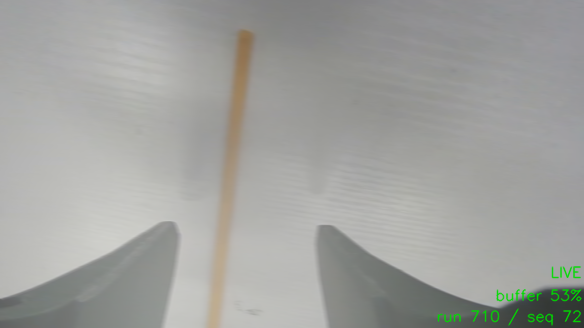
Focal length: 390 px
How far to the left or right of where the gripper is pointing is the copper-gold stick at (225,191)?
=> left 0.3 in
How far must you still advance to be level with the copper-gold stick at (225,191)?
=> 0.7 in
